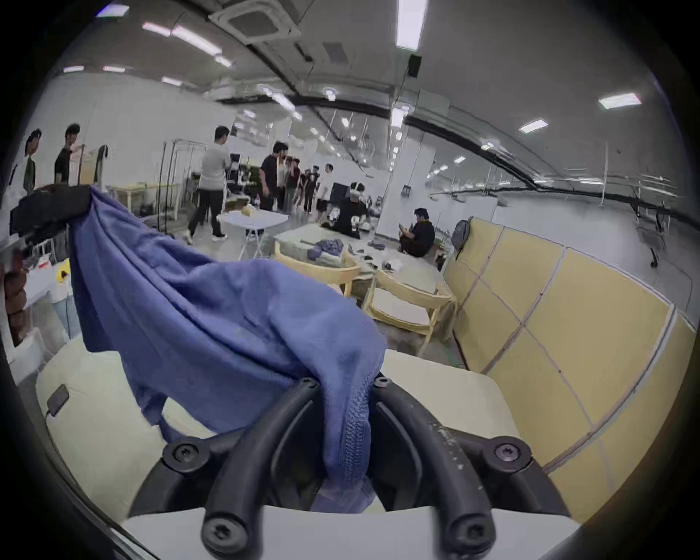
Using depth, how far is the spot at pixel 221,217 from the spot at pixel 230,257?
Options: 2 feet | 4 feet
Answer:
4 feet
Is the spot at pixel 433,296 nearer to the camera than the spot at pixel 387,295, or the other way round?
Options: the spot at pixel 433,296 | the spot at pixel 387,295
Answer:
the spot at pixel 433,296
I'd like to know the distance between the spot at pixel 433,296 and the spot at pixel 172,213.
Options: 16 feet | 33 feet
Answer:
16 feet
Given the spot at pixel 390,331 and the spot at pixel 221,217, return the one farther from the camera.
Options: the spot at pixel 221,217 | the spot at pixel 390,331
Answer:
the spot at pixel 390,331
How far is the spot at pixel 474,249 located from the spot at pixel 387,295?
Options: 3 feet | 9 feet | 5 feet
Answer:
5 feet
